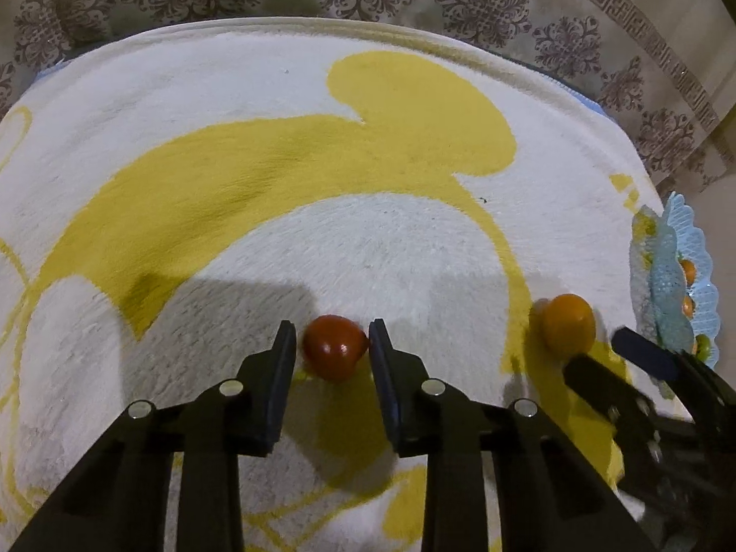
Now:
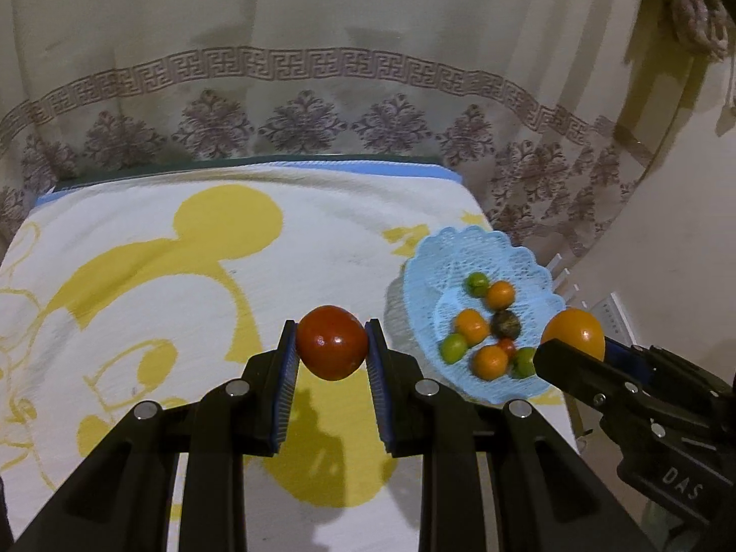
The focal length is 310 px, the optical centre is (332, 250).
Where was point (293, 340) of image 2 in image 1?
on the gripper
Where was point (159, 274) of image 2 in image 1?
[335, 191]
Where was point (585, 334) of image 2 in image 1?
moved
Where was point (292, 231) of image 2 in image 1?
[528, 146]
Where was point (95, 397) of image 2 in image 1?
hidden
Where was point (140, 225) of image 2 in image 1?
[257, 89]
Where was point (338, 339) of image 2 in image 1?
moved
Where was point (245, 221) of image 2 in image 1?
[463, 114]
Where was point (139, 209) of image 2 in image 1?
[247, 63]
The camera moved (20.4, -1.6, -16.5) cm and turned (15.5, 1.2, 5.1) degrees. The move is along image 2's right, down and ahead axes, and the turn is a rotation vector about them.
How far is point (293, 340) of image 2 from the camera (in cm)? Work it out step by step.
In image 1: it moves with the camera, so can't triangulate
Depth by eye ≈ 10.8 cm
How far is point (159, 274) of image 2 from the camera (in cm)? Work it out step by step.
In image 1: (335, 191)
Lens distortion: too large to triangulate
Depth by eye ≈ 32.8 cm
